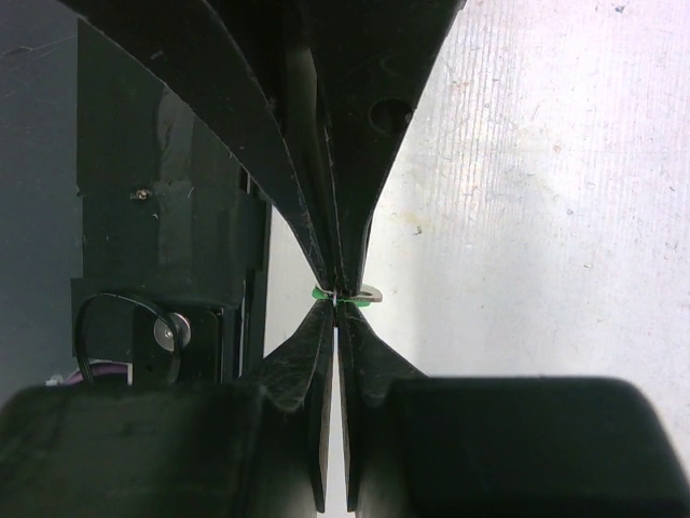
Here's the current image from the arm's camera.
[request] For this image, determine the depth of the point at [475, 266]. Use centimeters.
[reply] About 29.4 cm
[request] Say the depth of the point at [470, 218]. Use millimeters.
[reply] About 292 mm
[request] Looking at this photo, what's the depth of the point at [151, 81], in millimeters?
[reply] About 310 mm
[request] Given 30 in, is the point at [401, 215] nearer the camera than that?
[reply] Yes
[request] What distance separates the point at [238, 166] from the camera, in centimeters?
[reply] About 31.1 cm
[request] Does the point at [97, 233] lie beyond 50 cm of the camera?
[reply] No
